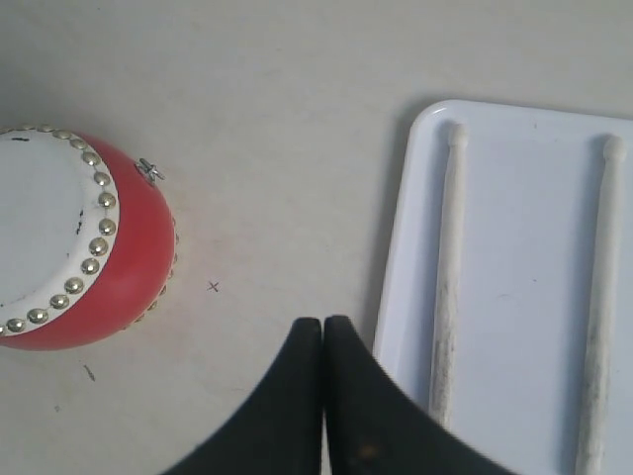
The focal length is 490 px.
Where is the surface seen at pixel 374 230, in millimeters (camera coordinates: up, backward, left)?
(-8, -355, -43)

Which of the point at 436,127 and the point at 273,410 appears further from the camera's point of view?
the point at 436,127

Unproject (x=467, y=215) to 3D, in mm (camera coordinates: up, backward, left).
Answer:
(3, -348, -109)

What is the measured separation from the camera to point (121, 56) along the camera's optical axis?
420mm

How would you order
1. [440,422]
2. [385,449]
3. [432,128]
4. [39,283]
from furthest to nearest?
[432,128] > [440,422] > [39,283] > [385,449]

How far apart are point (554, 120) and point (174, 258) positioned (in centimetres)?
29.3

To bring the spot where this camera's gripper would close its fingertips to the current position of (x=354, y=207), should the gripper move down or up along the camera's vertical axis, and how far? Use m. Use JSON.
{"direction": "up", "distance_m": 0.042}

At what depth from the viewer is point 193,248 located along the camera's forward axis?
0.368m

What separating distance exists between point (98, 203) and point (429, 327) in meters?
0.223

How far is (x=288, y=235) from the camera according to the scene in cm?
36.2

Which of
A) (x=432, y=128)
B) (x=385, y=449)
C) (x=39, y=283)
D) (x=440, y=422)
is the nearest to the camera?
(x=385, y=449)

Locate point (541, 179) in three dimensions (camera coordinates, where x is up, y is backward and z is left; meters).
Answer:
(0.028, -0.348, -0.160)

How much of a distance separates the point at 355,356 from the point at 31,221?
239 mm

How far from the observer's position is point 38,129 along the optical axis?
0.958ft

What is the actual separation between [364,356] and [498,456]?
0.267 metres

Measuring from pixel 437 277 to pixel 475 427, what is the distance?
0.097m

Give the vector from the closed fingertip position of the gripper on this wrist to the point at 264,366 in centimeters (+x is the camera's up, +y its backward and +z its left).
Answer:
(-6.9, -22.0, 3.7)

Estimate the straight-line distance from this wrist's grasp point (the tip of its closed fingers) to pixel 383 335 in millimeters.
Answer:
218

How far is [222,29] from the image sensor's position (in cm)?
41.4

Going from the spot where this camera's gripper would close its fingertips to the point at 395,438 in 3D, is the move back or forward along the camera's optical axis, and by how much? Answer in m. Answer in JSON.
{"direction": "back", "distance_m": 0.052}

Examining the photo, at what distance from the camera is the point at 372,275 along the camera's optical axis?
34.7 cm

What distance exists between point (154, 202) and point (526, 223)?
0.833ft

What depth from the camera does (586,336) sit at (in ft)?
1.045

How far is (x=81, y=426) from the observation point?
346 millimetres

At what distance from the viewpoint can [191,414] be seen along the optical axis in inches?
13.32

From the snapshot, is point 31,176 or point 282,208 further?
point 282,208

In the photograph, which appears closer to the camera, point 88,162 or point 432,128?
point 88,162
